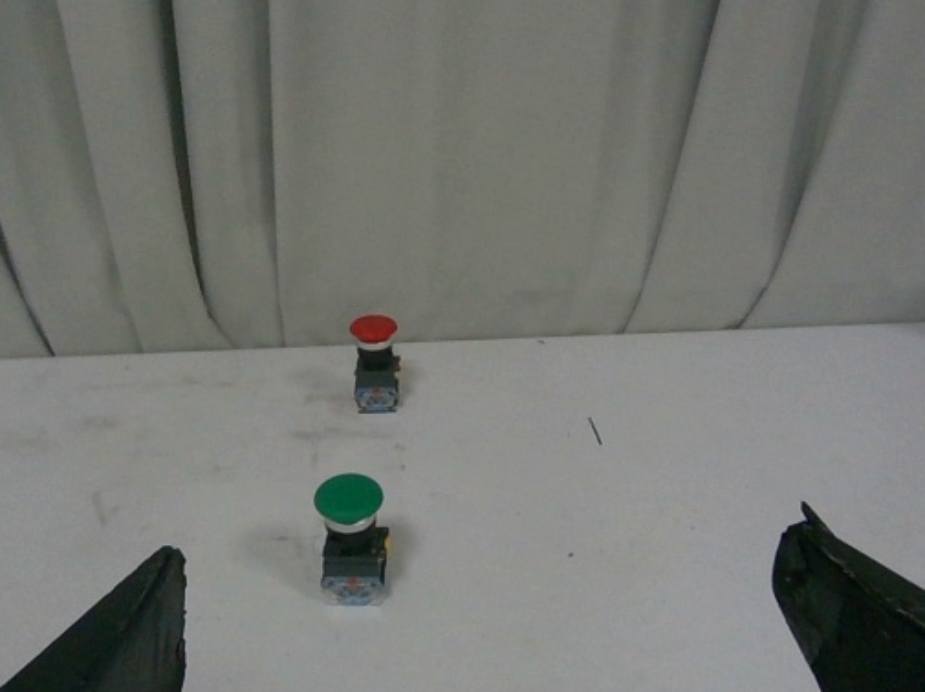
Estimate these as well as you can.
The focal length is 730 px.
Q: lateral offset of the green button located at (350,497) from the end effector's fingertips. Report lengths in centimeters. Roughly is fine. Reply in plain English.
It's 3 centimetres to the left.
what depth is the green button located at (350,497) at
Report lengths in centimeters. Roughly is fine. Reply in plain English.
About 40 centimetres.
